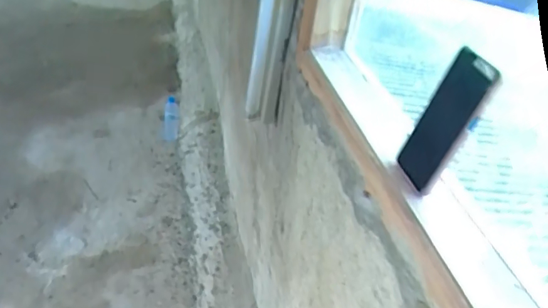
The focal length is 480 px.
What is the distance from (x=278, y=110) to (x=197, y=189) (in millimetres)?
1059

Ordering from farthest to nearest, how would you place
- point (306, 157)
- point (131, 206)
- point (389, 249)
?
point (131, 206), point (306, 157), point (389, 249)

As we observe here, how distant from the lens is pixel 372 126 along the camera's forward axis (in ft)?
2.977

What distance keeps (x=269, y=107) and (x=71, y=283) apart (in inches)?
40.00

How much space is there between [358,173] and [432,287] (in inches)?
7.73

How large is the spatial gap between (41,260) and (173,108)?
81.0 cm

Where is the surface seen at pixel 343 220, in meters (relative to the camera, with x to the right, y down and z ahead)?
(0.104, 0.099, 0.719)

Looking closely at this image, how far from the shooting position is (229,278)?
1.617 metres

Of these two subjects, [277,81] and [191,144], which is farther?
[191,144]

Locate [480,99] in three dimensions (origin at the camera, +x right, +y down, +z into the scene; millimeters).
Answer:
(214, -56, 499)

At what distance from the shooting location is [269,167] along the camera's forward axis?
1.226m

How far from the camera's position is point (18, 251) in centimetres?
167.5

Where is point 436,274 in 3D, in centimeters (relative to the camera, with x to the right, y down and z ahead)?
(16.5, 12.3, 49.1)

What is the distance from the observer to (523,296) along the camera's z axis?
465 mm

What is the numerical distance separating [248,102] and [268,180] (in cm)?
26.1

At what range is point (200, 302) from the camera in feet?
5.165

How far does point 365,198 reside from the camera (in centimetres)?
63.9

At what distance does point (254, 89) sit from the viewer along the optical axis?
1.036m

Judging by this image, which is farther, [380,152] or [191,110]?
[191,110]

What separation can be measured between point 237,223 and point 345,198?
115.4cm

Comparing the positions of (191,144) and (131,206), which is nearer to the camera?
(131,206)

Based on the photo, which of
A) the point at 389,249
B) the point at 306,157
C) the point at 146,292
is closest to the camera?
the point at 389,249

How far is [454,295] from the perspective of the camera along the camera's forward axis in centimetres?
46.5
